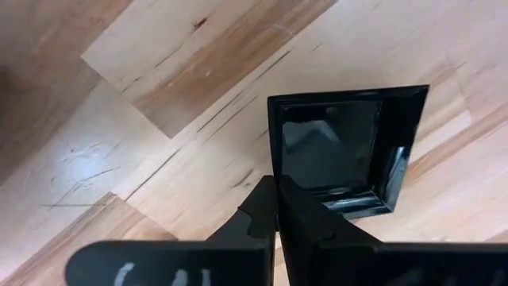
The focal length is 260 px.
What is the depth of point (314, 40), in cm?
9.6
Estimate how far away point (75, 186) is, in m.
0.112
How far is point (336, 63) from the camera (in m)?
0.101
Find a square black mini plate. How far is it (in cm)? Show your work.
Location: (343, 132)
Edges: (272, 159), (409, 150)
Size in the image = √((409 - 272)² + (159 - 150)²) = 137 px
Actual size ≈ 6.4 cm
Depth = focal length × actual size / size in the image = 260 × 6.4 / 137 = 12.1 cm
